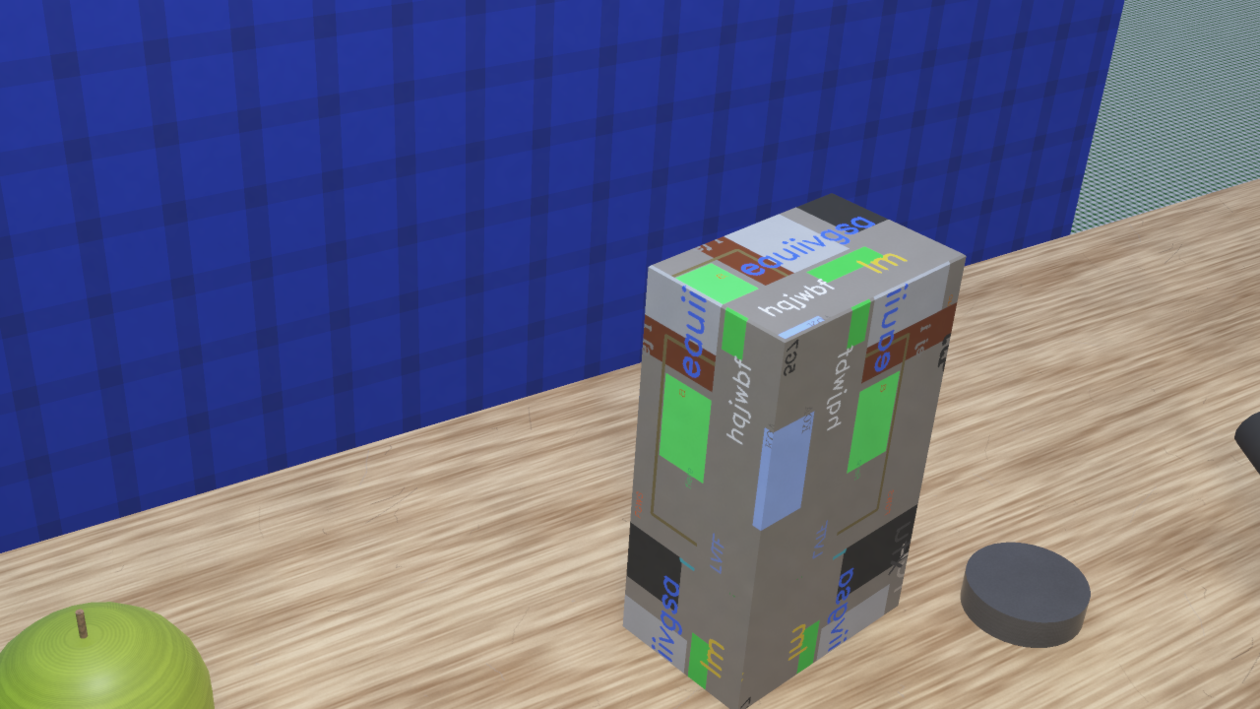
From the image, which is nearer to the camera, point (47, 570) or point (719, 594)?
point (719, 594)

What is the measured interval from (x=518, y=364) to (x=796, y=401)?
23.46 inches

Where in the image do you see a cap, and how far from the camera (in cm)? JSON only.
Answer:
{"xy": [1025, 595], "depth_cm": 61.4}

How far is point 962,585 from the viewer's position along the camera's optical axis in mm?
630

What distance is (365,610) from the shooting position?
604 millimetres

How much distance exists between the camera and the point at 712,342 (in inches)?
19.95

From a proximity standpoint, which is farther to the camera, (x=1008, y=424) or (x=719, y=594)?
(x=1008, y=424)

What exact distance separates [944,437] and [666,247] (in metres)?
0.41

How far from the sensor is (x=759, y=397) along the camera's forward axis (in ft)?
1.64

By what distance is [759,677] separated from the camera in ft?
1.86

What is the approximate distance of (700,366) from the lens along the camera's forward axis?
516 millimetres

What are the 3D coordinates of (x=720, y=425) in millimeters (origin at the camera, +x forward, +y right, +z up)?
(518, 31, -24)

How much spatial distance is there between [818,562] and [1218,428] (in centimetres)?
29.5

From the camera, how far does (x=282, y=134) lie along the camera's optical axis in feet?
2.93

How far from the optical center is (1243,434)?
24.70 inches

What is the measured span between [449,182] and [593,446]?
12.70 inches

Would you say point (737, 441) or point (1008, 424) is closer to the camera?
point (737, 441)

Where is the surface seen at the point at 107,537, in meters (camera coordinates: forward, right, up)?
(0.633, -0.217, -0.076)
